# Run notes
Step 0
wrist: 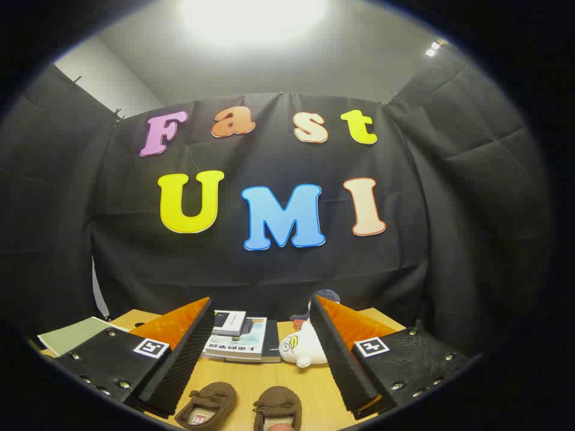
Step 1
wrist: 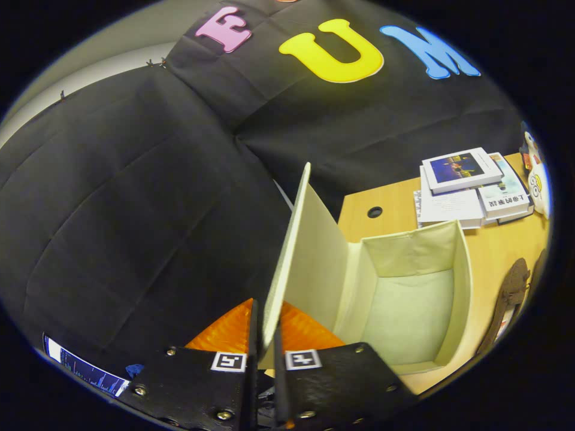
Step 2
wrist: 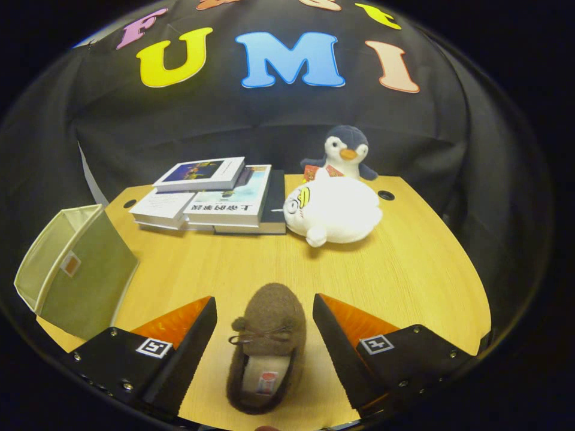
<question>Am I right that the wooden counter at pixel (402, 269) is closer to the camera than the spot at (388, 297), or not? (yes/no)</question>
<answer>no</answer>
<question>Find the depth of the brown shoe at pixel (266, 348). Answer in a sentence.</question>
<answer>By my estimate, the brown shoe at pixel (266, 348) is 17.7 centimetres from the camera.</answer>
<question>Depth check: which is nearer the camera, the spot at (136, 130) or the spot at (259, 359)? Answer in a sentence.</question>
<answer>The nearer to the camera, of the spot at (136, 130) and the spot at (259, 359), is the spot at (259, 359).</answer>
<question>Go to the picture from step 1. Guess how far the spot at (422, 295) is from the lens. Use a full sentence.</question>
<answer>The distance from the camera to the spot at (422, 295) comes out to 31.3 centimetres.</answer>
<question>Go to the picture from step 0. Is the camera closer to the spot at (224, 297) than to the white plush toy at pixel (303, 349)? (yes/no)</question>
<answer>no</answer>
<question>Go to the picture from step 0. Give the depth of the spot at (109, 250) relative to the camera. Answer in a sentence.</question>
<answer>From where the picture was taken, the spot at (109, 250) is about 71.3 centimetres away.</answer>
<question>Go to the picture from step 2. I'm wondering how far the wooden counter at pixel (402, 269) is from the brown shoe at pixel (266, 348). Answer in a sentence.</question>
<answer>Between the brown shoe at pixel (266, 348) and the wooden counter at pixel (402, 269), the distance is 30.2 centimetres.</answer>
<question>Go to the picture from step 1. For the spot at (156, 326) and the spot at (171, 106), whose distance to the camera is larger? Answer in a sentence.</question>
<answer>Between the spot at (156, 326) and the spot at (171, 106), the more distant from the lens is the spot at (171, 106).</answer>
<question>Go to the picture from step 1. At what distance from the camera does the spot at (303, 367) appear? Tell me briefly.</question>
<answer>The spot at (303, 367) sits 5.6 centimetres from the camera.</answer>
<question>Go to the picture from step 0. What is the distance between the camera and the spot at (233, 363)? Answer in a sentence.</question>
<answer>By my estimate, the spot at (233, 363) is 38.9 centimetres from the camera.</answer>
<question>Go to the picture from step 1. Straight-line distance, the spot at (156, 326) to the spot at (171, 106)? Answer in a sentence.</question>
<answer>Going straight from the spot at (156, 326) to the spot at (171, 106) covers 95.6 centimetres.</answer>
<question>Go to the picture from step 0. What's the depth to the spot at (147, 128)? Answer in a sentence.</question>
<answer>From where the picture was taken, the spot at (147, 128) is about 86.7 centimetres away.</answer>
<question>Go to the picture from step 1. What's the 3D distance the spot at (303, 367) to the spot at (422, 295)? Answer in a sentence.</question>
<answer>The actual distance between the spot at (303, 367) and the spot at (422, 295) is close to 40.3 centimetres.</answer>
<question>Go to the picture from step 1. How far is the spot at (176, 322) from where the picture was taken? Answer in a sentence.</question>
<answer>The estimated depth of the spot at (176, 322) from the camera is 47.7 centimetres.</answer>
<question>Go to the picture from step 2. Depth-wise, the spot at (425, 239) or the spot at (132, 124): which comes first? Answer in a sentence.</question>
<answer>Depth-wise, of the spot at (425, 239) and the spot at (132, 124), the nearer is the spot at (425, 239).</answer>
